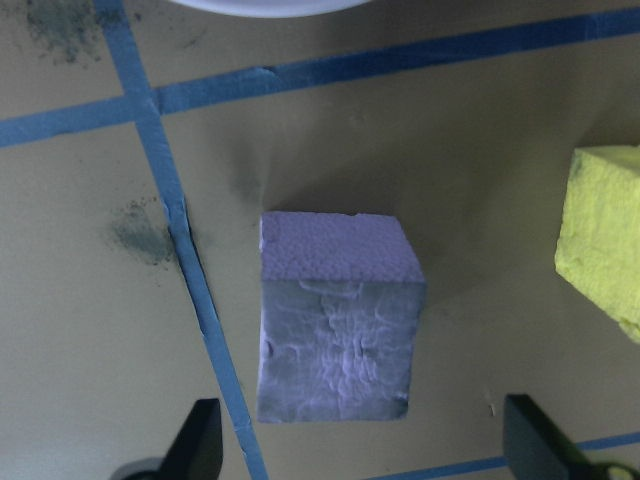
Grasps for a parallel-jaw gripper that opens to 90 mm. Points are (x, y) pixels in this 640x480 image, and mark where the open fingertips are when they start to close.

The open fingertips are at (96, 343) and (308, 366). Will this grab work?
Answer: No

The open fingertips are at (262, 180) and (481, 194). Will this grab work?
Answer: No

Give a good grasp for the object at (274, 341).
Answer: [[231, 300], [427, 310]]

